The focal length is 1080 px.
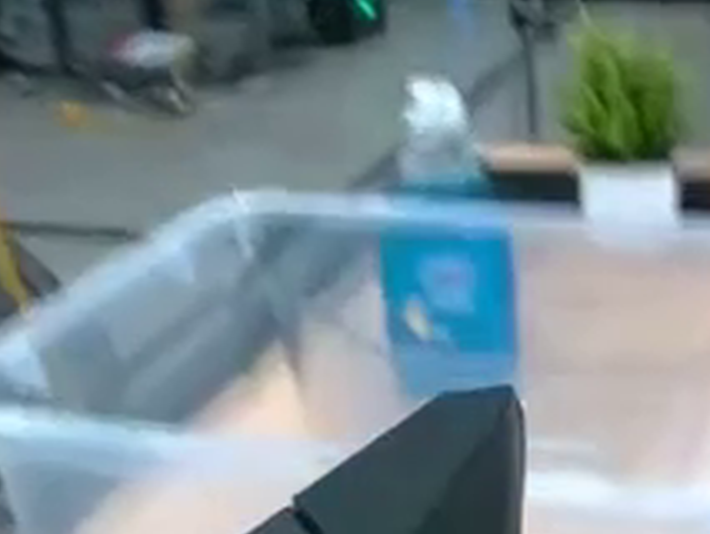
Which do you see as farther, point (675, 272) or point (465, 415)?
point (675, 272)

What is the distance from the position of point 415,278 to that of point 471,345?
0.038 meters

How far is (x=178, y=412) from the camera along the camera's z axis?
443 mm

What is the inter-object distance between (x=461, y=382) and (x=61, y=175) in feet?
12.079

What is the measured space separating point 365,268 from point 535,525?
218mm

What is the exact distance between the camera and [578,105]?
719 millimetres

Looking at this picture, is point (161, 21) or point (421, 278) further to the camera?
point (161, 21)

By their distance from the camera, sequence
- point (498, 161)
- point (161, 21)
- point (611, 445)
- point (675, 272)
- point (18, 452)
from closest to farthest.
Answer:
point (18, 452)
point (675, 272)
point (611, 445)
point (498, 161)
point (161, 21)

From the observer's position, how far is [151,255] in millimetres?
437

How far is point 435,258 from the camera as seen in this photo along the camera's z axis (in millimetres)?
454

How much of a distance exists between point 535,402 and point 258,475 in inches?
7.54

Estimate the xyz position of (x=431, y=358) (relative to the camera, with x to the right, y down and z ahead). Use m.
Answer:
(0.035, 0.040, 0.476)

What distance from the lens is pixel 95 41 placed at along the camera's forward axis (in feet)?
16.988

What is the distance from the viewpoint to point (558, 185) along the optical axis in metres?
0.843

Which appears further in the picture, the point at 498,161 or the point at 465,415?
the point at 498,161

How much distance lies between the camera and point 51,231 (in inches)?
137.64

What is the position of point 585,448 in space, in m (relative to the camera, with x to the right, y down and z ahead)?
(0.099, 0.079, 0.460)

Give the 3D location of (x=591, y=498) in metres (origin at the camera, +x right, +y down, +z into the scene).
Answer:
(0.057, 0.056, 0.258)

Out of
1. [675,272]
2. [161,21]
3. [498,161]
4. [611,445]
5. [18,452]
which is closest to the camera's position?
[18,452]

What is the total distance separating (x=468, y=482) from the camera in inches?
3.30

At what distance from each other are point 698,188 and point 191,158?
336.1 centimetres

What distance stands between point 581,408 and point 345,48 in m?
5.153

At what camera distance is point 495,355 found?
0.462 m
